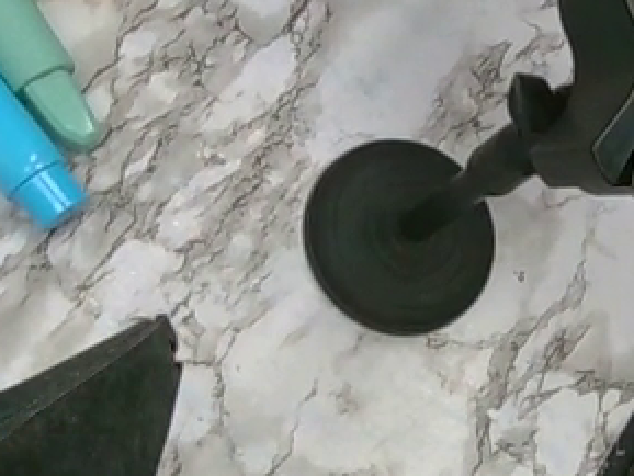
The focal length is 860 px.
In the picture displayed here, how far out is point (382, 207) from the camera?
46.5 centimetres

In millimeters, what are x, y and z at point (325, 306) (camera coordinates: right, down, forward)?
(6, 36, 457)

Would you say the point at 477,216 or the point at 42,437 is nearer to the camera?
the point at 42,437

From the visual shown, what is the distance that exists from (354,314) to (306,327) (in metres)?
0.026

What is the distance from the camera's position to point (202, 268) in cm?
44.4

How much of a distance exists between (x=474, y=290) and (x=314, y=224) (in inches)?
3.82

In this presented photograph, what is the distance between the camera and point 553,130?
0.285 meters

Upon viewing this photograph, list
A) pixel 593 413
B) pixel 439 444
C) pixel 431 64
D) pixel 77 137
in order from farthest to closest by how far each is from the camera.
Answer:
pixel 431 64
pixel 593 413
pixel 439 444
pixel 77 137

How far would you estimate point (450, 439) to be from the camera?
0.456 m

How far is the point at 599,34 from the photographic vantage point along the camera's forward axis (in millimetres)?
271

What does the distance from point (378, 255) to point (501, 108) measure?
0.138 meters

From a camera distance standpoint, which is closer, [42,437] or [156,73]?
[42,437]

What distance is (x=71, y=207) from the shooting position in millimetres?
409

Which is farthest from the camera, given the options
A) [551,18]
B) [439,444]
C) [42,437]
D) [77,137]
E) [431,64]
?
[551,18]

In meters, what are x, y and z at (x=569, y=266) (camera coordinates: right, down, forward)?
(0.153, 0.017, 0.508)

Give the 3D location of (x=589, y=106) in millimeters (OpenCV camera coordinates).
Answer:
(88, -43, 269)

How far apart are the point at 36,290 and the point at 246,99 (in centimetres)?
14.5

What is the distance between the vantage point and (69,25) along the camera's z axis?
45.9 centimetres

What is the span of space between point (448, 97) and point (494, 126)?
0.111ft

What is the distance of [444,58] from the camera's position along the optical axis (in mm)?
522

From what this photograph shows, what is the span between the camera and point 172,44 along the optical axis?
0.472 meters

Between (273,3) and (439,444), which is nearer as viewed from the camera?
(439,444)

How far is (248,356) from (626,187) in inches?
9.04
